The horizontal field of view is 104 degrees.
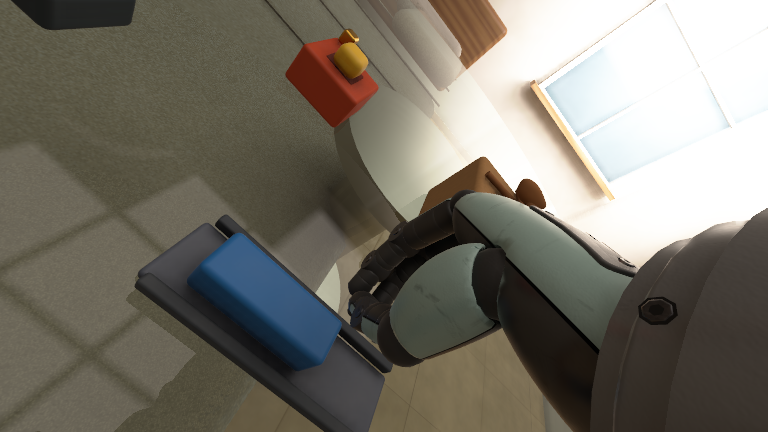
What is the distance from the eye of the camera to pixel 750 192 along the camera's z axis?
6.331 feet

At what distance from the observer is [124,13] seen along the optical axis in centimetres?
21.9

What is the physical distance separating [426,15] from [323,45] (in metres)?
1.66

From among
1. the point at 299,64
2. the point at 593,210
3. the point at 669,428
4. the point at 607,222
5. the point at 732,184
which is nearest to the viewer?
the point at 669,428

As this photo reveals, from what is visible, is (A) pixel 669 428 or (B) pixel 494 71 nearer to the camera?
(A) pixel 669 428

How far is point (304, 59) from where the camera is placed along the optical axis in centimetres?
31.9

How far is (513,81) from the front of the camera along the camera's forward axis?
8.038 feet

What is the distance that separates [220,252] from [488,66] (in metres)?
2.76

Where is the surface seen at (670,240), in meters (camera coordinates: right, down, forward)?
(1.970, 0.168, 2.066)

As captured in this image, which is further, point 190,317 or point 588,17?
point 588,17

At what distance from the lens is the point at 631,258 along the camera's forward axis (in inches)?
85.43

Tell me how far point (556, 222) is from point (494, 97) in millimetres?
2826

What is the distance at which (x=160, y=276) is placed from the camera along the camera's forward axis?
16.8 cm

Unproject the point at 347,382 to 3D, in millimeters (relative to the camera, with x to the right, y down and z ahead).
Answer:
(-26, 120, 216)

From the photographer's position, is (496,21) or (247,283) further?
(496,21)

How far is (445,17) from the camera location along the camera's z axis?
2.00 m

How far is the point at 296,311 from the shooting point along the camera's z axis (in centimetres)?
17.9

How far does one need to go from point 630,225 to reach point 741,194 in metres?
0.61

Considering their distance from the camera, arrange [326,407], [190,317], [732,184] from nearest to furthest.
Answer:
1. [190,317]
2. [326,407]
3. [732,184]

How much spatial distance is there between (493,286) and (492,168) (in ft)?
1.11

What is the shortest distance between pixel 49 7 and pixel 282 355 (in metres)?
0.25

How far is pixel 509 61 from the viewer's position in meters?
2.38

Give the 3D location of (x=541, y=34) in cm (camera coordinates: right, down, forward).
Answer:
(116.8, -134.6, 222.8)
